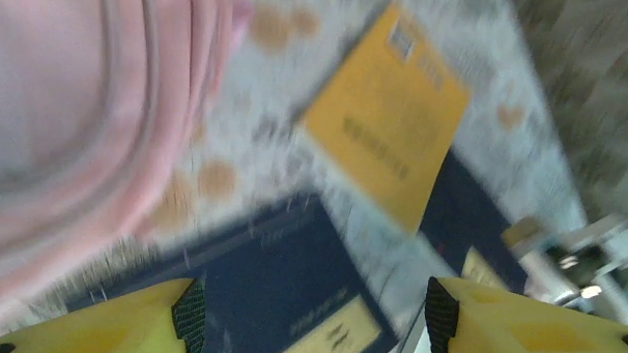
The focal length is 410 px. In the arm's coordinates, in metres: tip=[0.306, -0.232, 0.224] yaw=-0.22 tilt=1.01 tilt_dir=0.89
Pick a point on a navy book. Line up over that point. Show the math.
Navy book: pixel (285, 278)
Where the gripper would land: (130, 314)
Gap right in the image ≈ 0.093 m
Gap up in the image ≈ 0.023 m
Image right, in the arm's axes = (cos(yaw), sin(yaw)) = (cos(-0.22), sin(-0.22)) = (0.976, -0.218)
Image up, in the arm's axes = (-sin(yaw), cos(yaw)) = (0.218, 0.976)
Move = gap right · image right + gap up · image up = 0.093 · (0.976, -0.218) + 0.023 · (0.218, 0.976) = (0.096, 0.002) m
New position = tip + move = (0.306, -0.232) + (0.096, 0.002) = (0.402, -0.230) m
Length of the move = √(0.096² + 0.002²) = 0.096 m
Lined up to begin with (within 0.02 m)? 0.096 ≥ 0.02, so no
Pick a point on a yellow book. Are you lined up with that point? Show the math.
Yellow book: pixel (388, 122)
Where the gripper would land: (130, 314)
Gap right in the image ≈ 0.198 m
Gap up in the image ≈ 0.168 m
Image right, in the arm's axes = (cos(yaw), sin(yaw)) = (cos(-0.22), sin(-0.22)) = (0.976, -0.218)
Image up, in the arm's axes = (-sin(yaw), cos(yaw)) = (0.218, 0.976)
Move = gap right · image right + gap up · image up = 0.198 · (0.976, -0.218) + 0.168 · (0.218, 0.976) = (0.230, 0.121) m
New position = tip + move = (0.306, -0.232) + (0.230, 0.121) = (0.536, -0.111) m
Length of the move = √(0.230² + 0.121²) = 0.260 m
Lined up (within 0.02 m)? 0.260 ≥ 0.02, so no
